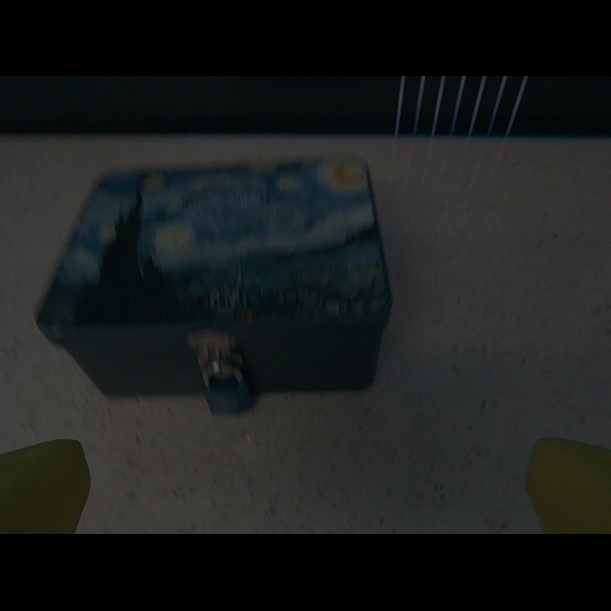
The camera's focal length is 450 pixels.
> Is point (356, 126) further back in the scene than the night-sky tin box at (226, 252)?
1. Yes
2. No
1. Yes
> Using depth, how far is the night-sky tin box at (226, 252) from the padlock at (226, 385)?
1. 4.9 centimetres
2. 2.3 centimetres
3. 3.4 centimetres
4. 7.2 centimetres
4. 7.2 centimetres
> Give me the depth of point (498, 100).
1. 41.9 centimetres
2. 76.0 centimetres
1. 41.9 centimetres
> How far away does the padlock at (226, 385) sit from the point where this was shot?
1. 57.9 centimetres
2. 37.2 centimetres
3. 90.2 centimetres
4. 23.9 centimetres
4. 23.9 centimetres
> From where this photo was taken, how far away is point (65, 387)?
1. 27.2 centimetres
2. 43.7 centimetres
1. 27.2 centimetres
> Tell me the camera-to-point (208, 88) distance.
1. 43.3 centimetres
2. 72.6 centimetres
1. 43.3 centimetres
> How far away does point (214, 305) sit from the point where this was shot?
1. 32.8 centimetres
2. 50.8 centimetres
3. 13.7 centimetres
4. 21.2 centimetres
4. 21.2 centimetres
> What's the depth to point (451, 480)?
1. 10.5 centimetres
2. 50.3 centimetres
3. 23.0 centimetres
3. 23.0 centimetres
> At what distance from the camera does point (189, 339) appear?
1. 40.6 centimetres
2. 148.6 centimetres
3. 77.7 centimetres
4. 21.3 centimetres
4. 21.3 centimetres
